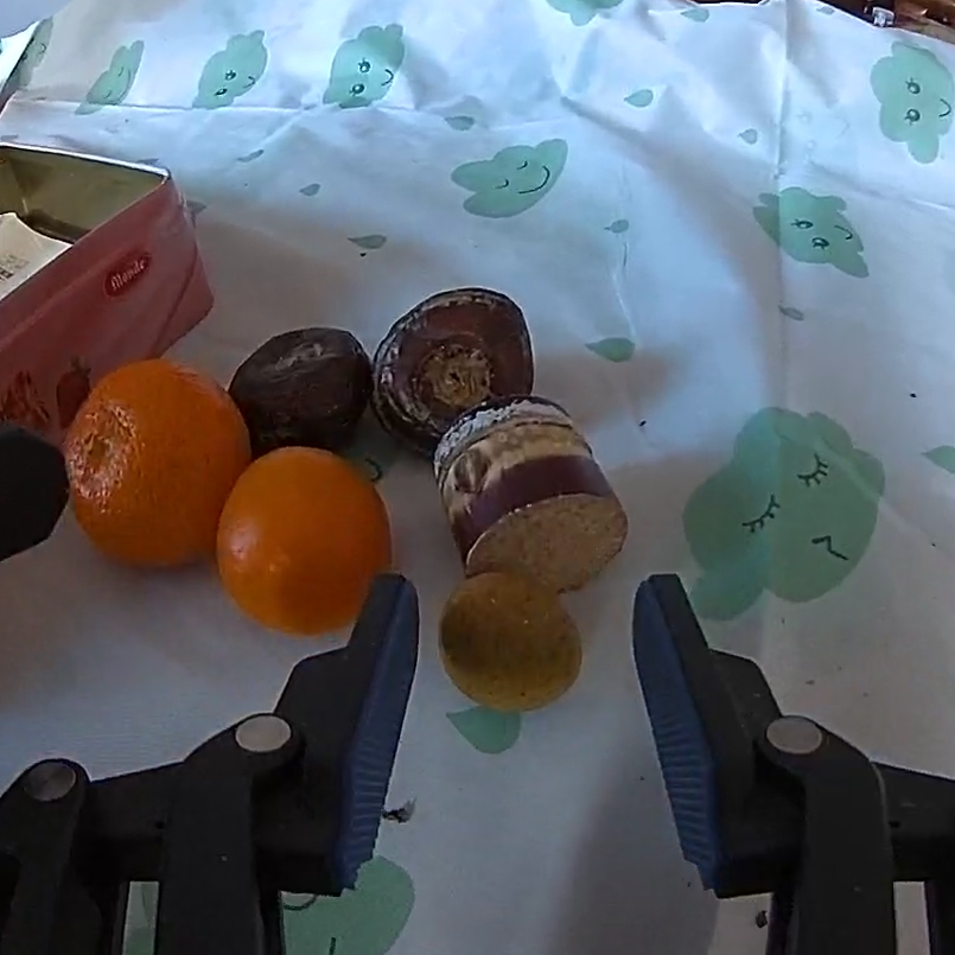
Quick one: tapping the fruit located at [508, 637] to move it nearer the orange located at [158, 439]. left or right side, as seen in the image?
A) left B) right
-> B
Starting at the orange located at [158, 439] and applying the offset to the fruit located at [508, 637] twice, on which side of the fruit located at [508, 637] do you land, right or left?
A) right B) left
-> A
